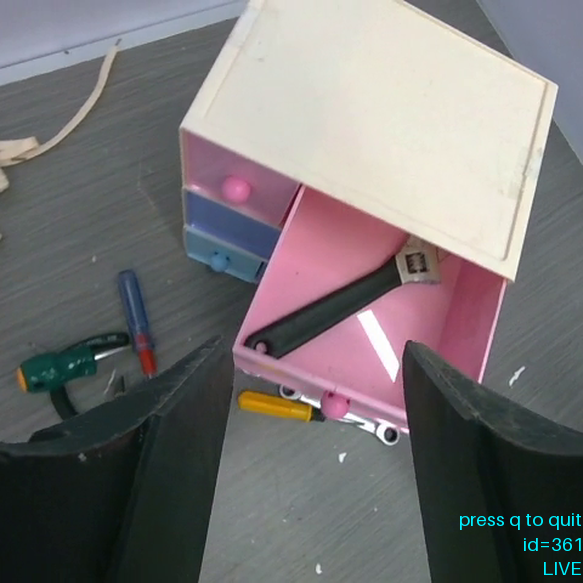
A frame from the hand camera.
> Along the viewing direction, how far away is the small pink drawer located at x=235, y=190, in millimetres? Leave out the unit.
313
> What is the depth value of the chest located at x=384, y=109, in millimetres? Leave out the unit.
315
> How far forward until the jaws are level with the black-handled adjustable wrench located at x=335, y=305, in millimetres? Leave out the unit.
130
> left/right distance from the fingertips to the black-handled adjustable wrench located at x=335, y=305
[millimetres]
right: 11
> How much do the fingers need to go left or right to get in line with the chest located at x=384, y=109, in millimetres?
right: 42
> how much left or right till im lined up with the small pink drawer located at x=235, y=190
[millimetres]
left: 56
